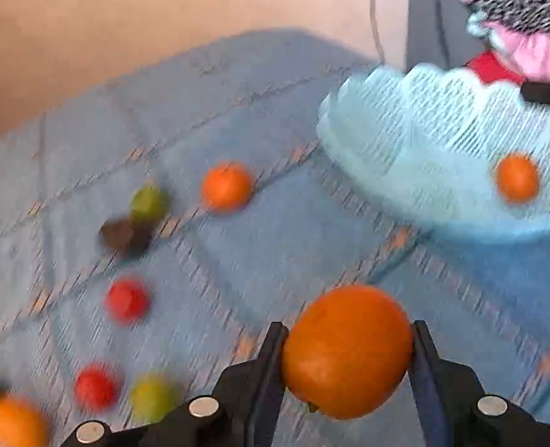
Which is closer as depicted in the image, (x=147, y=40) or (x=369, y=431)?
(x=369, y=431)

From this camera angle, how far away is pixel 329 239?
10.74 inches

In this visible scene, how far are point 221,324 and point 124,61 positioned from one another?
1.159 metres

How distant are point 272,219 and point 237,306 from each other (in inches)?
3.07

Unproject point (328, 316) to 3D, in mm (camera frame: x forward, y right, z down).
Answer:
(100, 14, 25)

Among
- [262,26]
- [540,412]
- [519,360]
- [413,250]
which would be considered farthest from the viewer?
[262,26]

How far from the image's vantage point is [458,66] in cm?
138.7

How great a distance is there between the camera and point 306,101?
412 millimetres

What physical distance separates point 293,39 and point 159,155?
0.319 metres

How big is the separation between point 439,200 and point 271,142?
169 millimetres

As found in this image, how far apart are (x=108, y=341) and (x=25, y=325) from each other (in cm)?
8.8

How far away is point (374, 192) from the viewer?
20.7 cm

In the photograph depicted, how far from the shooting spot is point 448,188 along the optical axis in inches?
11.04

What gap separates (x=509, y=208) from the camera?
25.4 centimetres

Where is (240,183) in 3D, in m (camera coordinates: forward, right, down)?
(0.298, -0.027, -0.030)

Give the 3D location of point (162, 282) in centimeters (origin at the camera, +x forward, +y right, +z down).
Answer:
(27.1, -8.2, 4.1)

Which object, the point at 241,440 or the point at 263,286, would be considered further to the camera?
the point at 263,286

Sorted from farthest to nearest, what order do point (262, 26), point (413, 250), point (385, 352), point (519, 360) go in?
point (262, 26) → point (413, 250) → point (519, 360) → point (385, 352)

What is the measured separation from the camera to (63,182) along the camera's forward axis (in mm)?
381

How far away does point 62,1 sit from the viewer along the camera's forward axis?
0.908m

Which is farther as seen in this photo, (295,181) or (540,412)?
(295,181)

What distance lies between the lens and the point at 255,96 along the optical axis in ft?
1.427

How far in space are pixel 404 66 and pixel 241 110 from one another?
59.82 inches
